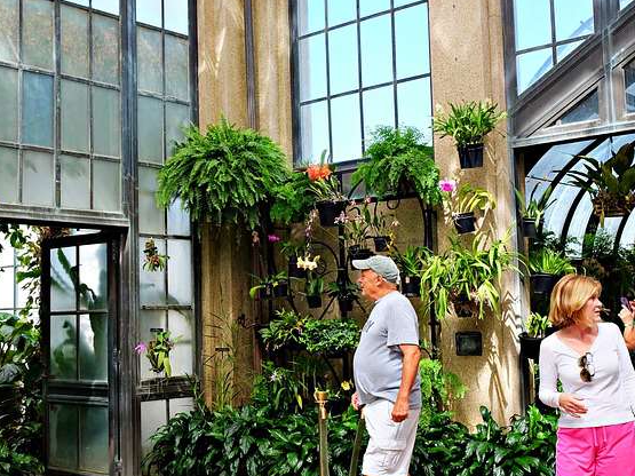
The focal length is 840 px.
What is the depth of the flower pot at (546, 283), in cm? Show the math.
Endpoints: (529, 275), (563, 275)
Real span: about 24.1 cm
Apparent span = 563 - 529 = 34 px
Depth = focal length * real span / apparent span = 840 * 24.1 / 34 = 595.4 cm
